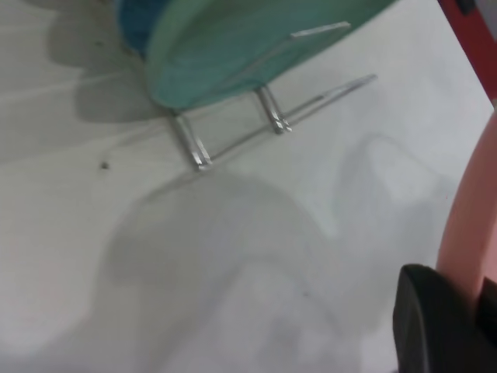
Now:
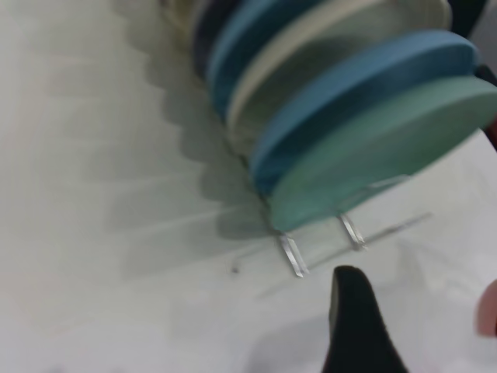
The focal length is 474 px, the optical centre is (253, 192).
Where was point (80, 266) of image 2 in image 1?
out of view
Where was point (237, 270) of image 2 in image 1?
[106, 166]
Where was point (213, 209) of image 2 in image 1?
[71, 78]
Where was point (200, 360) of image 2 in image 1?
[56, 291]
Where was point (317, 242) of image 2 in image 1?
[226, 124]
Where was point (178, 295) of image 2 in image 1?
[16, 205]
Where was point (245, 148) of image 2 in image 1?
out of view
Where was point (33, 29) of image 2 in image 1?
out of view
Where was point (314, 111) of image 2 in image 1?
out of view
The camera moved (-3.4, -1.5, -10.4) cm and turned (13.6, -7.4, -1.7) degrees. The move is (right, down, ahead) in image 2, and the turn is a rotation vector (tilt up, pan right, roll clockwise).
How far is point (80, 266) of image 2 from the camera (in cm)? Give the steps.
Match in image 1: out of view, so can't triangulate
Depth ~ 32.6 cm
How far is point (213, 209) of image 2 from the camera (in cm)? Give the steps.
Match in image 1: (71, 78)
Lens distortion: small
Without the rotation = (71, 78) rotated by (-13.6, 7.4, 1.7) degrees = (144, 191)
Parallax in x = 144 - 213 = -69 px
Pixels from centre = 144 - 253 = -109 px
Depth = (focal length * move right - pixels from centre * move ahead) / parallax = (474 * (-3.4) - (-109) * (-10.4)) / (-69) = (-1611.6 - 1133.6) / (-69) = -2745.2 / (-69) = 39.8 cm
